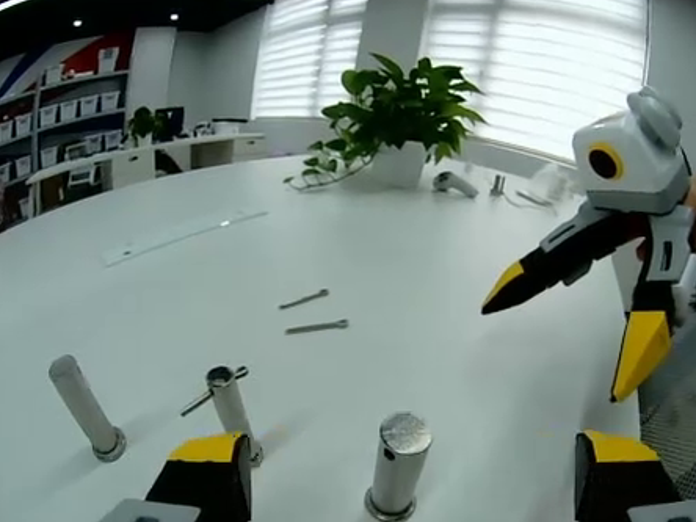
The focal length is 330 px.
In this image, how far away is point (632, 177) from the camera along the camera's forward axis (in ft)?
0.462

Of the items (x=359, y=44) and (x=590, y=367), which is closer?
(x=590, y=367)

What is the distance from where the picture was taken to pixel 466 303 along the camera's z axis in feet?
1.053

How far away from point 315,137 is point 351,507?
11.331ft

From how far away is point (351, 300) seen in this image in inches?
12.41

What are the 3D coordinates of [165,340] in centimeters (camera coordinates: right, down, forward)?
(-15.4, 6.0, 24.0)

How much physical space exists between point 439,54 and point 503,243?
2407 mm

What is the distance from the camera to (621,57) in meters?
1.341

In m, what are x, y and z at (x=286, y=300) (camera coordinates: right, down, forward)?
(-0.059, 0.036, 0.309)

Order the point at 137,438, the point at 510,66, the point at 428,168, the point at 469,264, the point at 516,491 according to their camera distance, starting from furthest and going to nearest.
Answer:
the point at 510,66
the point at 428,168
the point at 469,264
the point at 137,438
the point at 516,491

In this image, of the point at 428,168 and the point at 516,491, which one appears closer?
the point at 516,491

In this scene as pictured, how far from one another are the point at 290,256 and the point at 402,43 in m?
2.763

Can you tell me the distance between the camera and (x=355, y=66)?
2.754 metres

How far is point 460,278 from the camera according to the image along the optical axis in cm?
37.5

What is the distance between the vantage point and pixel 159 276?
1.112 feet

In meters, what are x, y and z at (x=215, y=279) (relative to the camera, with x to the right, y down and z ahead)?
(-0.144, 0.017, 0.338)

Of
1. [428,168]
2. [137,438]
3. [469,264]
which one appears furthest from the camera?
[428,168]

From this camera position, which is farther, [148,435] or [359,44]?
[359,44]

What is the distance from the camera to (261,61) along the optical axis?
364.8 cm

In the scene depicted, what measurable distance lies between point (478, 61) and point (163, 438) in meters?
2.686

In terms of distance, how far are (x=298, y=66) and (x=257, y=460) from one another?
3.903 metres

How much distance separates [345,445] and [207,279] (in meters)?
0.242

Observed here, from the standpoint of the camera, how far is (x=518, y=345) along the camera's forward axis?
25.6cm
